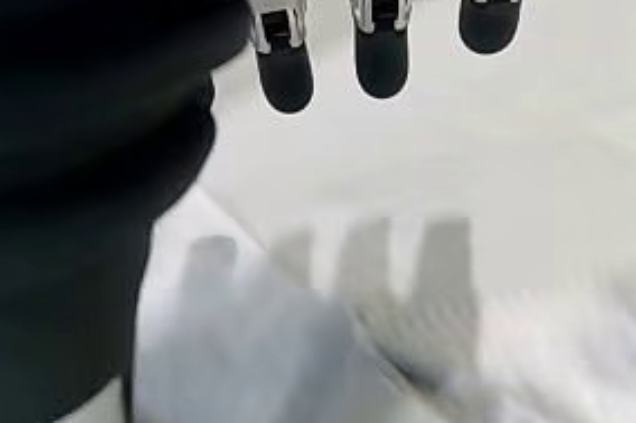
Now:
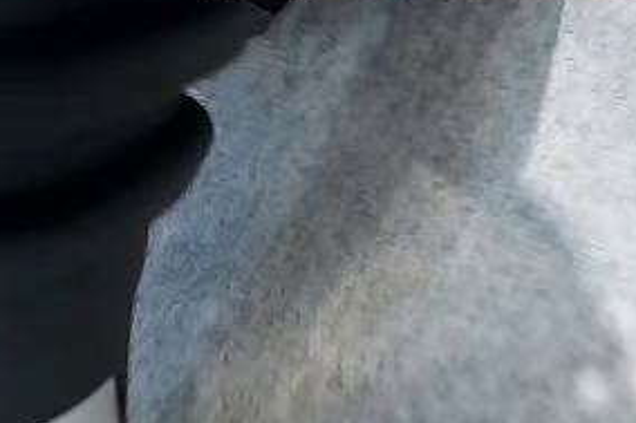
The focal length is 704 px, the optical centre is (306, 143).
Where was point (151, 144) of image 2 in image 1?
on the gripper
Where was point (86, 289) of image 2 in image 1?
on the gripper
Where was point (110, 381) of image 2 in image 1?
on the gripper
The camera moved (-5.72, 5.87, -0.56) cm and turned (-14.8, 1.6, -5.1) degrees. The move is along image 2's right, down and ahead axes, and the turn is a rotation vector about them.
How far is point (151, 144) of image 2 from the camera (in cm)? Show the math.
In image 1: it moves with the camera, so can't triangulate
Depth ≈ 6.4 cm
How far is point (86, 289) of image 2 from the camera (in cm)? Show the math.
In image 1: it moves with the camera, so can't triangulate
Depth ≈ 6.1 cm
